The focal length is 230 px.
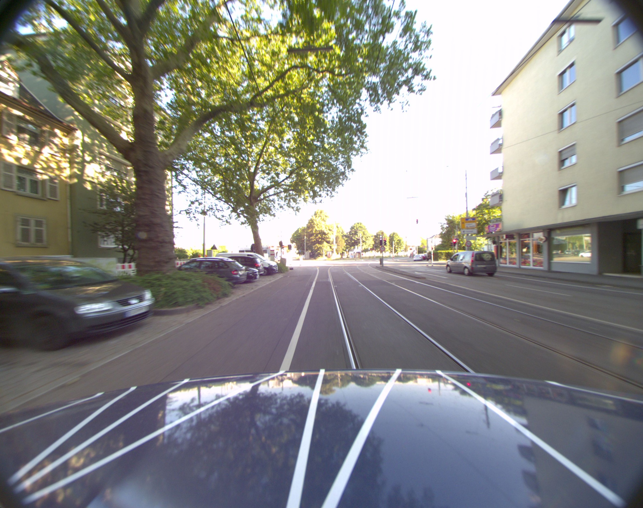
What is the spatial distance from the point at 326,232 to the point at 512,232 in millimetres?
48149

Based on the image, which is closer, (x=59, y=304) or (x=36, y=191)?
(x=59, y=304)

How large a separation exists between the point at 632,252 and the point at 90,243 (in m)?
35.3

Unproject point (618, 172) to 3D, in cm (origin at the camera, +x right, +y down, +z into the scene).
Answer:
(1622, -460, 1240)

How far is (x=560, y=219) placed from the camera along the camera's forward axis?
52.1 feet

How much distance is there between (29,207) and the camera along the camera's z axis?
13.3 m

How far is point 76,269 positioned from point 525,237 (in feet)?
89.5

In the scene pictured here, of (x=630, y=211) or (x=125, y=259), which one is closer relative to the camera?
(x=630, y=211)

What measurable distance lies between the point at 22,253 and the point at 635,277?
35826mm

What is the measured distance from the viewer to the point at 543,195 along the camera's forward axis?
56.9ft

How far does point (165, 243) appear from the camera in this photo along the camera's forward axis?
25.5 ft

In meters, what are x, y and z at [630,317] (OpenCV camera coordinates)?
(8.56, 1.70, 6.28)

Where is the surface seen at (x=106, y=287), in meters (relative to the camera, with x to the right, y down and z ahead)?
(-5.11, 0.73, 5.34)

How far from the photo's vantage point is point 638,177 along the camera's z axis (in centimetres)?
1157

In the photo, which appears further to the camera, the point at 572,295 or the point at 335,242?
the point at 335,242

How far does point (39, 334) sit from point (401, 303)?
8605 millimetres

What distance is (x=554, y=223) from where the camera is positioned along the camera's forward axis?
1633cm

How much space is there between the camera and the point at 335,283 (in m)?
13.4

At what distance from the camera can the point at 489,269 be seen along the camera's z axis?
15.0 m

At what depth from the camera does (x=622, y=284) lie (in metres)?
11.7

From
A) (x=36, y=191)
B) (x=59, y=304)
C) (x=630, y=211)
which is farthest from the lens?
(x=36, y=191)

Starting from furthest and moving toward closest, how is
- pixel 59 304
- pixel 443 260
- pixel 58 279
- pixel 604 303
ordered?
pixel 443 260 → pixel 604 303 → pixel 58 279 → pixel 59 304

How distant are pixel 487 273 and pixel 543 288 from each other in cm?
331
